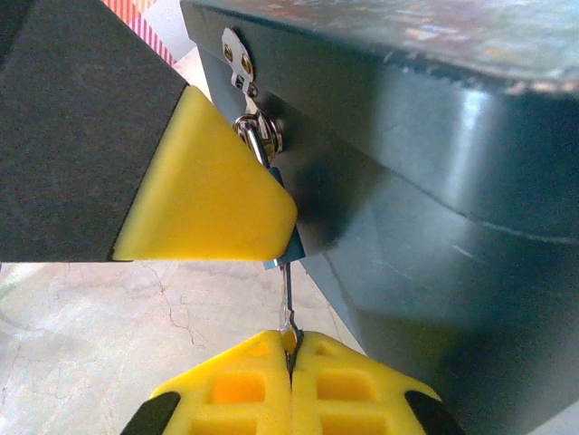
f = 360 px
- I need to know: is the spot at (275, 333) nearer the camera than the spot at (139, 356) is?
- Yes
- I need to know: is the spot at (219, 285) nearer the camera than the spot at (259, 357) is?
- No
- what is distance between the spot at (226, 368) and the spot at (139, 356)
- 149 millimetres
